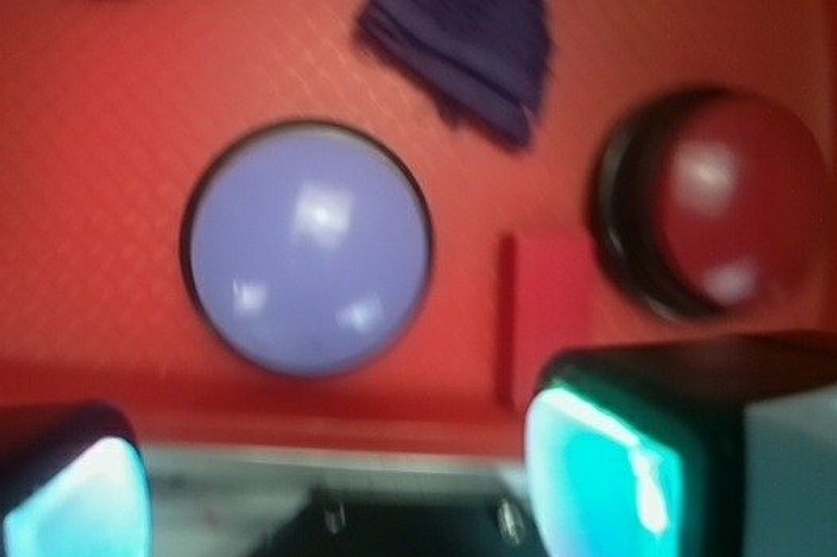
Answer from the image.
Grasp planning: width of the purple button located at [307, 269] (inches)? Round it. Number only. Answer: 3
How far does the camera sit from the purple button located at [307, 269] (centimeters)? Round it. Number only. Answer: 15
